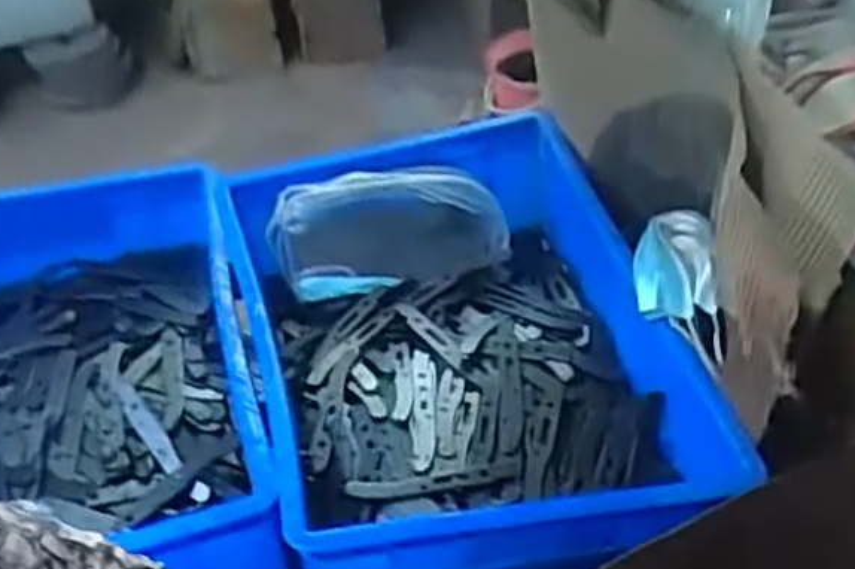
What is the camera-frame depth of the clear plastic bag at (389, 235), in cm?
80.6
